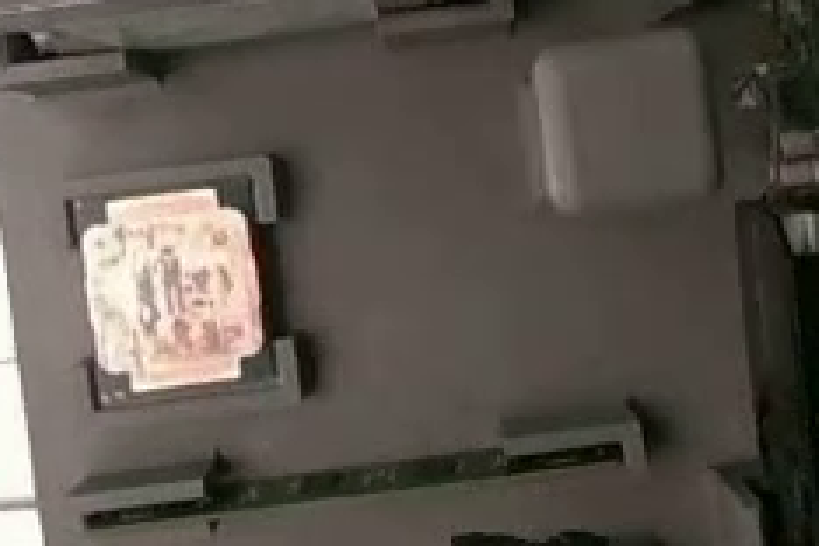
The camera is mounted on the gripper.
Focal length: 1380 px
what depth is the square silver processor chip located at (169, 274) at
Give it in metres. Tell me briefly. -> Maybe 0.350m.
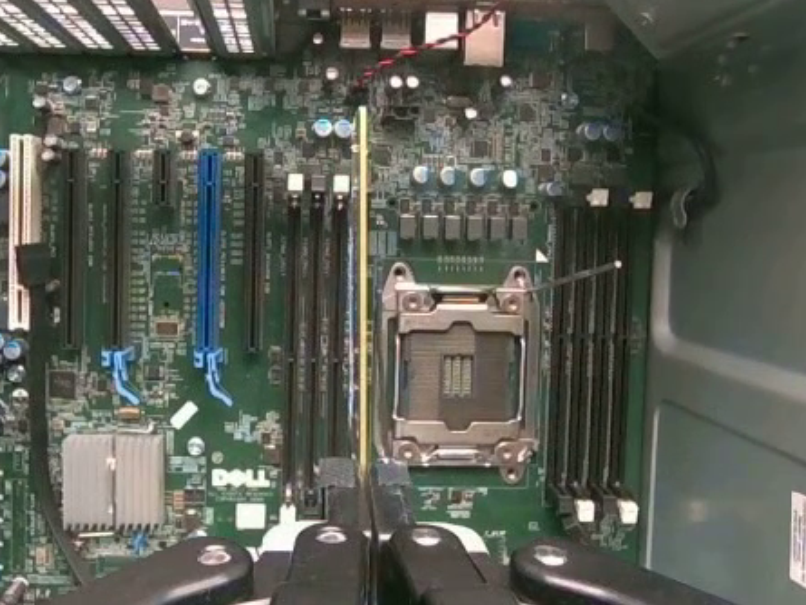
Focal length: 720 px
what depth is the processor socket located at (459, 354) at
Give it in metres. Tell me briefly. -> Maybe 0.330m.
